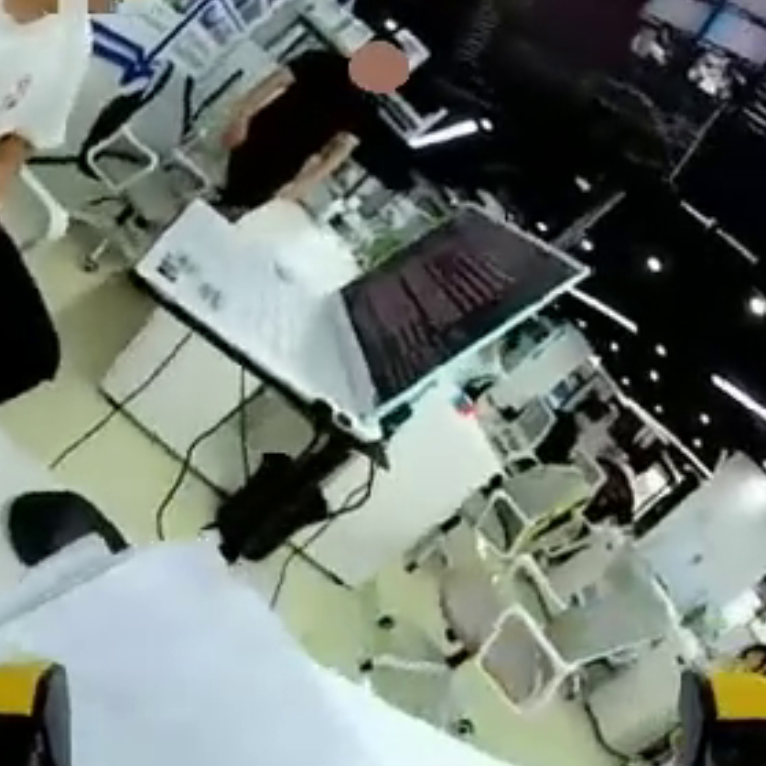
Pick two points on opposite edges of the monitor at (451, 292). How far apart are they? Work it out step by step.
True span ≈ 21.9 cm
Edge pixels: (364, 351), (533, 238)
Span in the image = √((533 - 364)² + (351 - 238)²) = 203 px
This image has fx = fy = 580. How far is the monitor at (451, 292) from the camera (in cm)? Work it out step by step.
Depth = focal length · true span / span in the image = 580 · 21.9 / 203 = 62.6 cm
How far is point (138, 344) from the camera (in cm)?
168.2
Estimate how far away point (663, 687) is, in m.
2.815
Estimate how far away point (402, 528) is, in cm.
207.4
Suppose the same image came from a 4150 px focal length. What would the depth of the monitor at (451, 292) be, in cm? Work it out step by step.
Depth = focal length · true span / span in the image = 4150 · 21.9 / 203 = 447.7 cm
